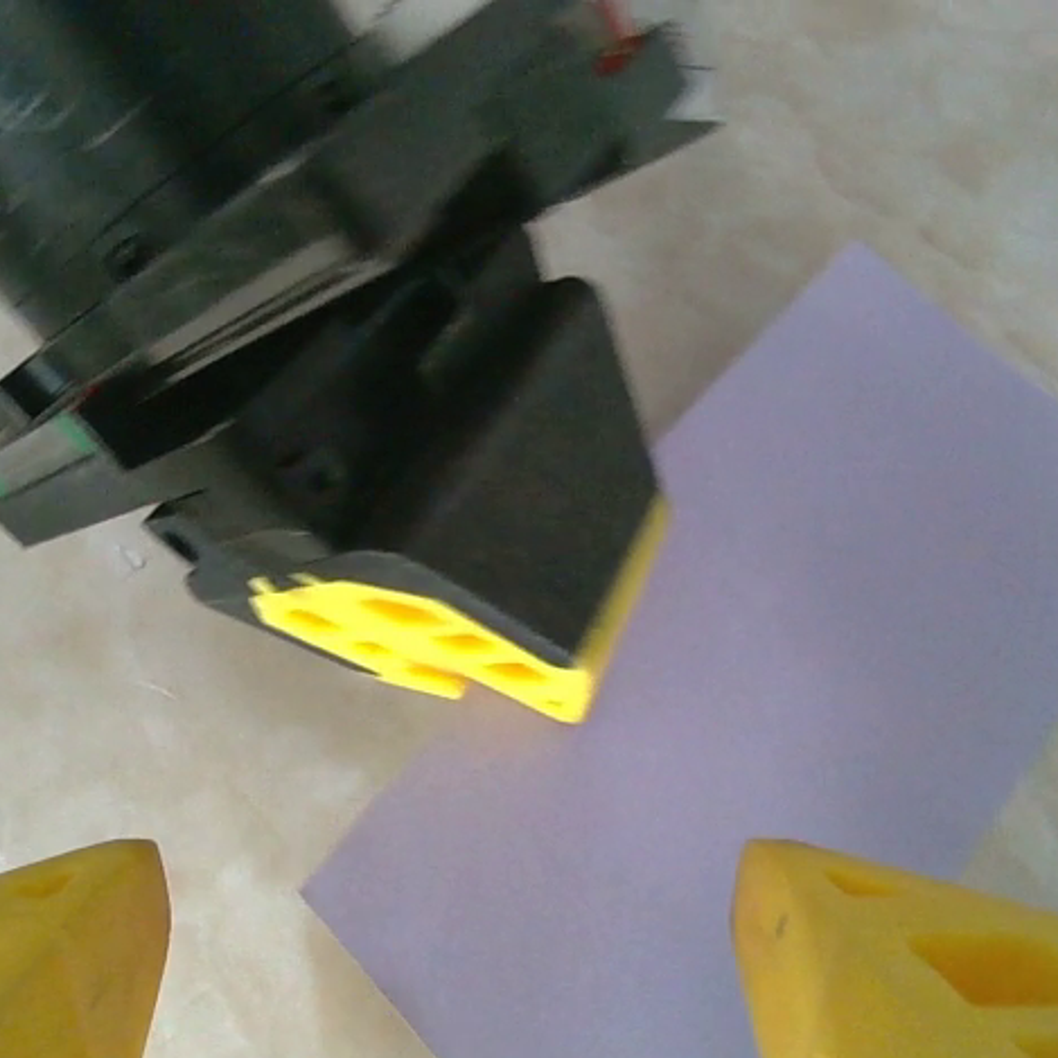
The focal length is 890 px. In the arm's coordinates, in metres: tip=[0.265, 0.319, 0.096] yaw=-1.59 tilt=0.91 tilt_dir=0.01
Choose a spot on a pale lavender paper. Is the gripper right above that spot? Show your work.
Pale lavender paper: at (910, 551)
Going straight down, the gripper lands at: (467, 934)
Offset right in the picture: about 0.103 m
Offset up in the picture: about 0.079 m
Picture right, in the arm's axes = (cos(yaw), sin(yaw)) = (cos(-1.59), sin(-1.59)) = (-0.019, -1.000)
Picture up, in the arm's axes = (-sin(yaw), cos(yaw)) = (1.000, -0.019)
Move = offset right * picture right + offset up * picture up = 0.103 * (-0.019, -1.000) + 0.079 * (1.000, -0.019) = (0.077, -0.105) m
New position = tip + move = (0.265, 0.319) + (0.077, -0.105) = (0.342, 0.214) m
Distance to move = sqrt(0.077^2 + (-0.105)^2) = 0.130 m
Lined up (within 0.02 m)? 0.130 >= 0.02, so no
